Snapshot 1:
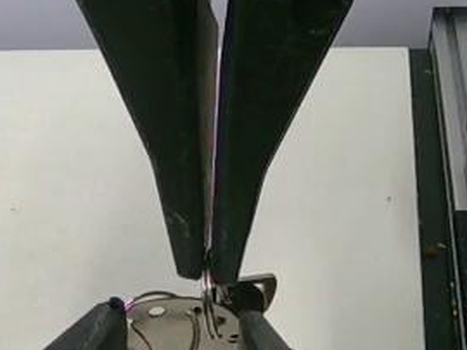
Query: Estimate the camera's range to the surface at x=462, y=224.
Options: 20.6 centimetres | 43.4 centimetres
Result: 43.4 centimetres
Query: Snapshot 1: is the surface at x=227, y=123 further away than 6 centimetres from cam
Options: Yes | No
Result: Yes
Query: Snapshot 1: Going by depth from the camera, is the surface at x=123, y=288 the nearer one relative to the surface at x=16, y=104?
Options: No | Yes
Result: Yes
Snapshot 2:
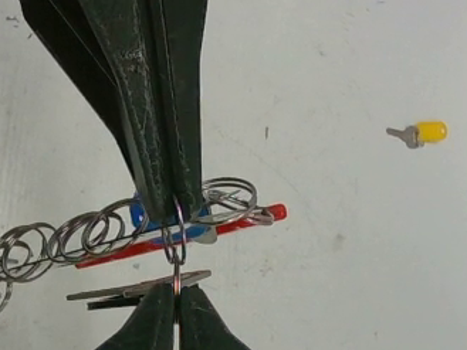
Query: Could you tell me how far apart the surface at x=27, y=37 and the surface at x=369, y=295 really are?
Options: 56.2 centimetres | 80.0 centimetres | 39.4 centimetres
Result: 39.4 centimetres
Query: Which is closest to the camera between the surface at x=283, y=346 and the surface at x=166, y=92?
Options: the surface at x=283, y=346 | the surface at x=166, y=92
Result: the surface at x=166, y=92
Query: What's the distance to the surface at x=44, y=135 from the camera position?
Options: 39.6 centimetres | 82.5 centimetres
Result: 39.6 centimetres
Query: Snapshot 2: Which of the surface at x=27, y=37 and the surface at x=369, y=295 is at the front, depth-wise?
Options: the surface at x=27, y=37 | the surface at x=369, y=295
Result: the surface at x=27, y=37
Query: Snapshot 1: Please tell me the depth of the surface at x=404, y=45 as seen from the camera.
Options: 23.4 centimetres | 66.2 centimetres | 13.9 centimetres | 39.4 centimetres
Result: 66.2 centimetres
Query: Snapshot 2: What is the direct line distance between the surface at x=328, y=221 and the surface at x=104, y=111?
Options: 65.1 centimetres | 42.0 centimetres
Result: 42.0 centimetres
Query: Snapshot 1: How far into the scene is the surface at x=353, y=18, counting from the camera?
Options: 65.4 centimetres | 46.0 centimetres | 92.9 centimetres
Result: 65.4 centimetres
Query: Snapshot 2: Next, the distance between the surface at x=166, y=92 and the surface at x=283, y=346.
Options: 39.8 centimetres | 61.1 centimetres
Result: 39.8 centimetres
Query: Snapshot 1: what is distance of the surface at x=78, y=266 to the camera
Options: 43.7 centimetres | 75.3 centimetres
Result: 43.7 centimetres
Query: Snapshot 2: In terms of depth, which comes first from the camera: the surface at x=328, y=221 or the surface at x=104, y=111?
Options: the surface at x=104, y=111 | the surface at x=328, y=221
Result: the surface at x=104, y=111
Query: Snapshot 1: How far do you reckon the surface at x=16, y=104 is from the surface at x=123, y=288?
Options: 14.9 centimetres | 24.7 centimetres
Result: 24.7 centimetres
